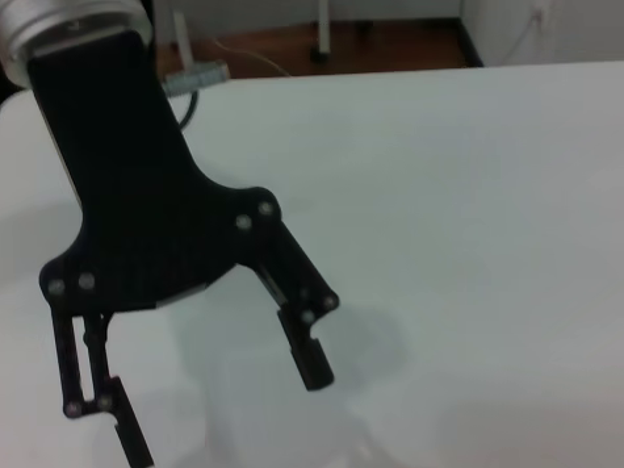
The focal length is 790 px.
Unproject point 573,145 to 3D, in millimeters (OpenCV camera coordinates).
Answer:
(190, -64, 588)

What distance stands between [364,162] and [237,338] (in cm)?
18.3

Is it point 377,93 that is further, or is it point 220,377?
point 377,93

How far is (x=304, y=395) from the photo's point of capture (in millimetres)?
416

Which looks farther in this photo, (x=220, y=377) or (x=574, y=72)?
(x=574, y=72)

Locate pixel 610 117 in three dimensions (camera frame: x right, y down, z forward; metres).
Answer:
(0.226, -0.088, 0.615)

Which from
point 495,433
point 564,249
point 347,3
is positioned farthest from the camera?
point 347,3

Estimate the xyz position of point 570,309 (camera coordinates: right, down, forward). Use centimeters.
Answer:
(15.0, 4.4, 46.7)

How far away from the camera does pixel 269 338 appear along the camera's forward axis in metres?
0.443

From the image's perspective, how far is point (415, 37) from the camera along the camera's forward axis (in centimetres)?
211.6

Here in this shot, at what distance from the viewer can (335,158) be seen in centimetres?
56.9

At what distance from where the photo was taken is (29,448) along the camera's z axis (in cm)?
38.8

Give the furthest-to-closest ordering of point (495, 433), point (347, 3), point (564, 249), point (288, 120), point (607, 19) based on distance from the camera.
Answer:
1. point (347, 3)
2. point (607, 19)
3. point (288, 120)
4. point (564, 249)
5. point (495, 433)

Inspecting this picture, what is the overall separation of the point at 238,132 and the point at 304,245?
0.131 meters

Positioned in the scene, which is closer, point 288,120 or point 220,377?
point 220,377

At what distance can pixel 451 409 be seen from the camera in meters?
0.412

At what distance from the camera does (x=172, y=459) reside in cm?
38.6

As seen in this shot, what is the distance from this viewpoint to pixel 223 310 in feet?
1.504

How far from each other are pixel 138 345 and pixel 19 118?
0.811ft

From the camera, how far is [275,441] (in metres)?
0.395

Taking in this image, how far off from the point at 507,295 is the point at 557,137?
0.174 m

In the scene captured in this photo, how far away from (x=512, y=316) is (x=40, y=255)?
286 mm

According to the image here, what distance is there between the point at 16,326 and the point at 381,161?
0.269 metres
